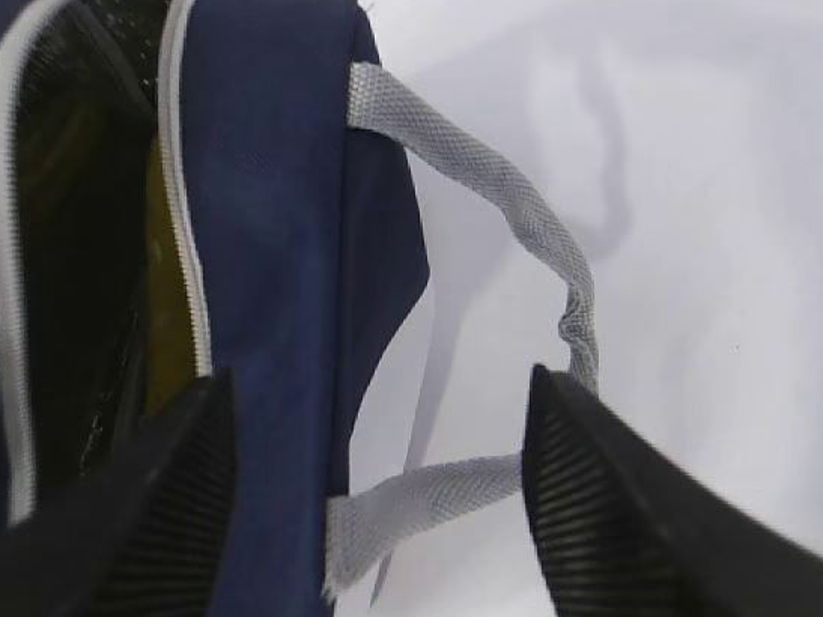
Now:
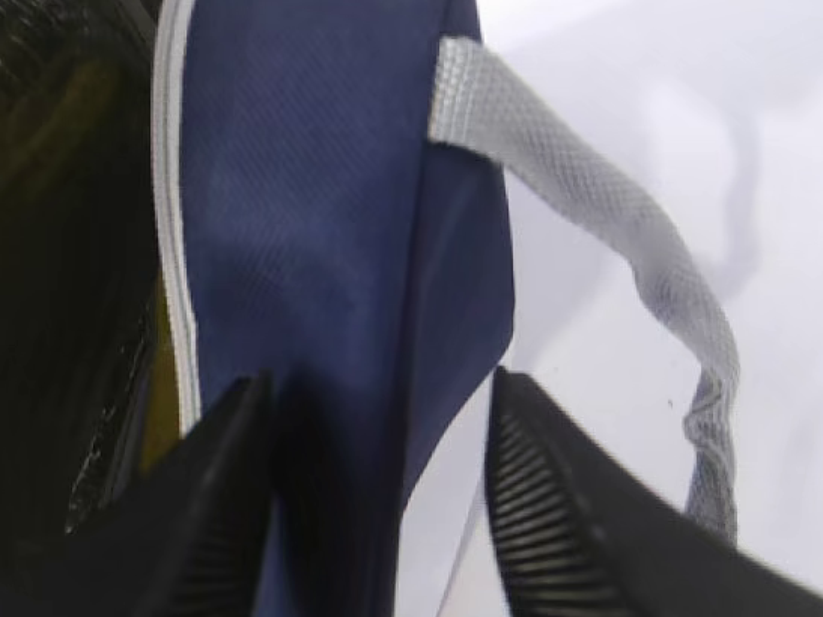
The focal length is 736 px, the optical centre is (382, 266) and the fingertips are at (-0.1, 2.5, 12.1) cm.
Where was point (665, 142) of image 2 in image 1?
[551, 133]
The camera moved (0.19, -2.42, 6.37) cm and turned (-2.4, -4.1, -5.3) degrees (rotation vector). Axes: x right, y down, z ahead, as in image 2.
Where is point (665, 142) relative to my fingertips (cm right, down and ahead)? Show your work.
Match in image 1: (551, 133)
Lens distortion: small
Without the rotation = (551, 133) rotated by (2.4, 4.1, 5.3) degrees = (622, 117)
Parallax in x = 622 - 665 = -43 px
Pixels from centre = 622 - 382 = 240 px
Depth = (focal length * move right - pixels from centre * move ahead) / parallax = (736 * 0.19 - 240 * 6.37) / (-43) = (139.84 - 1528.8) / (-43) = -1388.96 / (-43) = 32.3 cm
Right of the camera = (x - centre x) * depth / focal length = (665 - 382) * 32.3 / 736 = 12.4 cm
Down from the camera = (y - centre y) * depth / focal length = (142 - 266) * 32.3 / 736 = -5.4 cm
Offset = (right, down, depth) - fingertips = (12.4, -5.4, 32.3) - (-0.1, 2.5, 12.1) = (12.5, -7.9, 20.2) cm
Would the fingertips close on that exact spot? no
